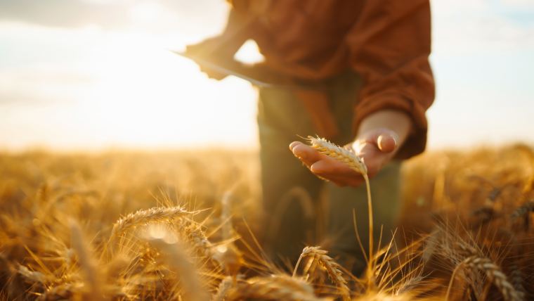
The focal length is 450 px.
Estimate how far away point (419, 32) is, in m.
0.799
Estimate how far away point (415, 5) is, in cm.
78.9
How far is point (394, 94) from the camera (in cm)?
72.5
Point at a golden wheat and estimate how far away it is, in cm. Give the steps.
Pixel: (147, 218)
Endpoints: (113, 226), (191, 212)
Apparent span = √((191 − 113)² + (226 − 212)²) = 79 px
Physical span ≈ 10.1 cm
Depth = focal length × physical span ÷ apparent span = 450 × 10.1 ÷ 79 = 57.5 cm
